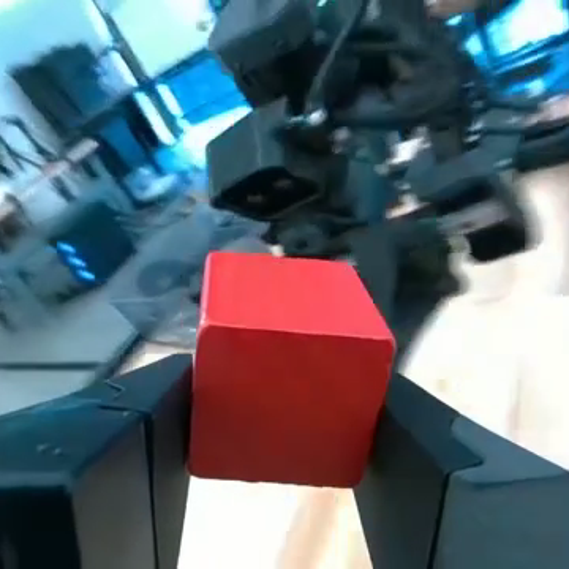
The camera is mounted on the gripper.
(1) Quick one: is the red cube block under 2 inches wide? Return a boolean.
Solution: true
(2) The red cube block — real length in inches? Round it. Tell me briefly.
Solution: I'd guess 2 inches.
